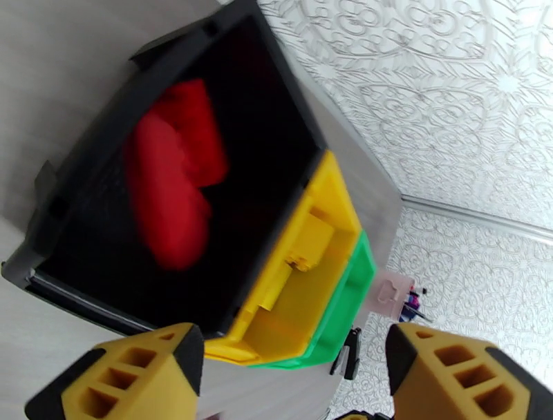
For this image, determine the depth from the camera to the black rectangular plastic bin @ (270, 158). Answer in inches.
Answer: 8.0 inches.
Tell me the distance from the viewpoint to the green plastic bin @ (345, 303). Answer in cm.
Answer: 36.4 centimeters.
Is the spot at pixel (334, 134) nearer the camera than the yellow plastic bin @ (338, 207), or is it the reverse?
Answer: The yellow plastic bin @ (338, 207).
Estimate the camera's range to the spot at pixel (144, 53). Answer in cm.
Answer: 12.9 centimeters.
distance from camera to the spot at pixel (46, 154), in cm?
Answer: 11.2 centimeters.
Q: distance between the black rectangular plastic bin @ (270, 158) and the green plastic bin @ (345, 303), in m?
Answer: 0.247 meters.
